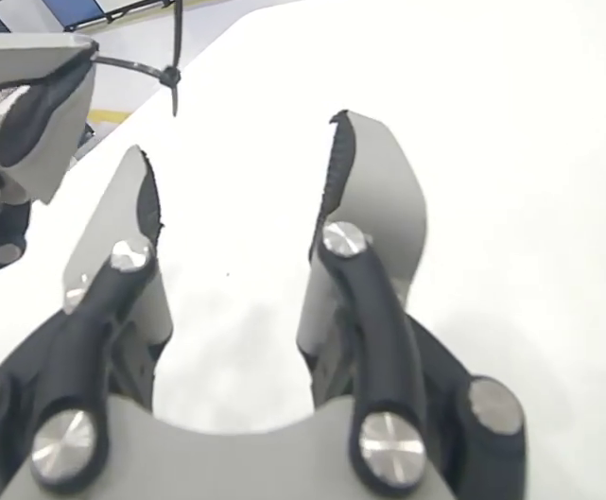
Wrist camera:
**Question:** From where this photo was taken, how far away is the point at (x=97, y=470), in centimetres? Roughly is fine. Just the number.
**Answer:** 6

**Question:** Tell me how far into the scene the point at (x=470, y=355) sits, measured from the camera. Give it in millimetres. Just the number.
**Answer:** 198

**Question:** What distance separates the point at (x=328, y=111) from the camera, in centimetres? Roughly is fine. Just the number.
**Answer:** 33

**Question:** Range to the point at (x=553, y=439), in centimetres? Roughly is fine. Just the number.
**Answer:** 17

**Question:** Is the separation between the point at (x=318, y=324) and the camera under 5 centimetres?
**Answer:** no

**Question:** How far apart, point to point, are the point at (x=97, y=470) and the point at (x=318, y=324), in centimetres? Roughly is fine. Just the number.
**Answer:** 4

